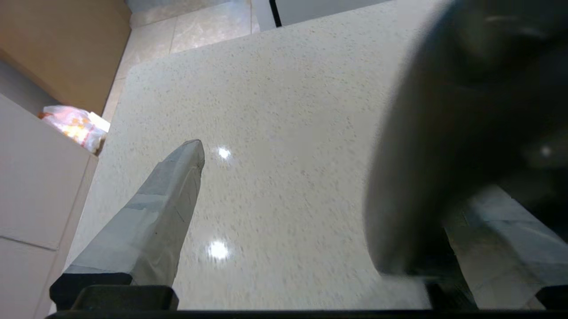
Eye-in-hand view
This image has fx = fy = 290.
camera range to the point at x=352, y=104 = 13.9 inches
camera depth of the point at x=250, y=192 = 12.5 inches
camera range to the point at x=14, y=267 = 48.2 inches
